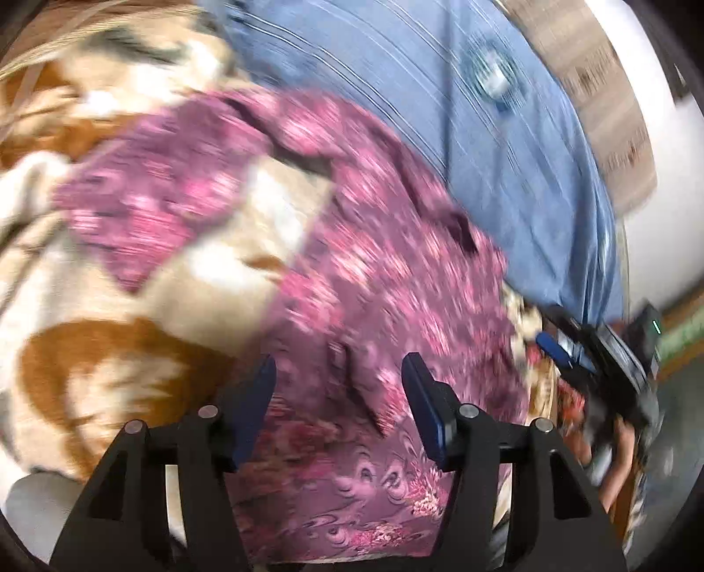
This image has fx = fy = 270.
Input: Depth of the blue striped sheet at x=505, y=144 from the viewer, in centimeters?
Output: I'd estimate 38.1 centimeters.
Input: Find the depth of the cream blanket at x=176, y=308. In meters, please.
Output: 0.135 meters from the camera.
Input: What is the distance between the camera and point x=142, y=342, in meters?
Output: Somewhere near 0.113 meters.
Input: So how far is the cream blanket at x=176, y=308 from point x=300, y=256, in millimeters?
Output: It's about 86 millimeters.
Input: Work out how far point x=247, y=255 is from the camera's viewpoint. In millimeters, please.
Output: That's 178 millimeters.
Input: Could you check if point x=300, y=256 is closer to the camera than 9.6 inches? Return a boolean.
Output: True
